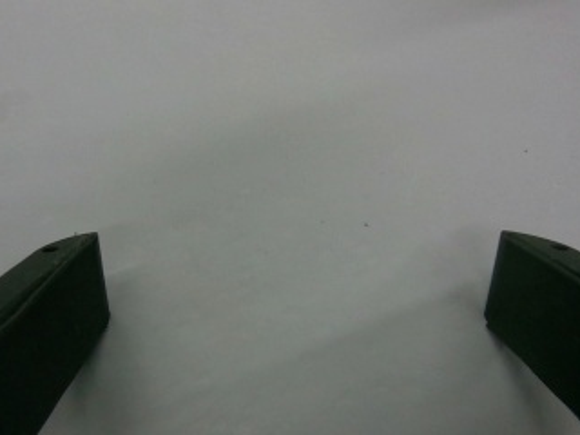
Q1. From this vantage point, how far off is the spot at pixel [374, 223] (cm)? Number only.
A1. 11.4

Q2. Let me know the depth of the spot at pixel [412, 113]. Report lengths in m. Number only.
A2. 0.133

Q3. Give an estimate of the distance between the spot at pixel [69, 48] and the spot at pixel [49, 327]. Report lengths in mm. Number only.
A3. 117

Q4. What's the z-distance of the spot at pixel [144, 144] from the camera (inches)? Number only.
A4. 4.8

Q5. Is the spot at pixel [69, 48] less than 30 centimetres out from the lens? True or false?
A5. True.

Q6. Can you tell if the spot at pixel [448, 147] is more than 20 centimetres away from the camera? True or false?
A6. False.

